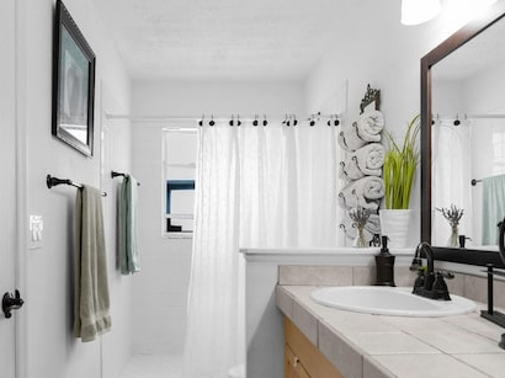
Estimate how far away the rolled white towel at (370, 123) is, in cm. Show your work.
Endpoints: (373, 108), (373, 141)
True span ≈ 16.5 cm
Span in the image = 141 − 108 = 33 px
Focal length ≈ 440 px
Distance = focal length × true span ÷ span in the image = 440 × 16.5 ÷ 33 = 220.0 cm
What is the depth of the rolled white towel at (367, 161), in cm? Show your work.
Endpoints: (370, 144), (370, 175)
True span ≈ 16.0 cm
Span in the image = 175 − 144 = 31 px
Distance = focal length × true span ÷ span in the image = 440 × 16.0 ÷ 31 = 227.1 cm
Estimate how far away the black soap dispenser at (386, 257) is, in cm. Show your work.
Endpoints: (385, 235), (385, 286)
True span ≈ 20.6 cm
Span in the image = 286 − 235 = 51 px
Distance = focal length × true span ÷ span in the image = 440 × 20.6 ÷ 51 = 177.7 cm
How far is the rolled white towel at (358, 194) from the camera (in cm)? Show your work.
Endpoints: (338, 193), (384, 193)
True span ≈ 23.1 cm
Span in the image = 384 − 338 = 46 px
Distance = focal length × true span ÷ span in the image = 440 × 23.1 ÷ 46 = 221.0 cm
